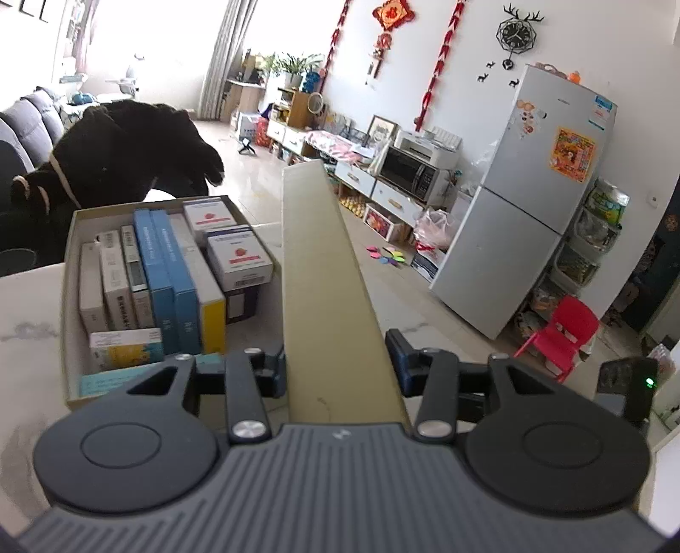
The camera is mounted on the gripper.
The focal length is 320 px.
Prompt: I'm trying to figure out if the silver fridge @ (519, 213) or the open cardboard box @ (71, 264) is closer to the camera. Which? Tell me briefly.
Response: The closer one is the open cardboard box.

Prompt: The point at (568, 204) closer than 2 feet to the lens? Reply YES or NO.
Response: NO

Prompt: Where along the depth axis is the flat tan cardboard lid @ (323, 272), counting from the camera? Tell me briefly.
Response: 0.5 feet or so.

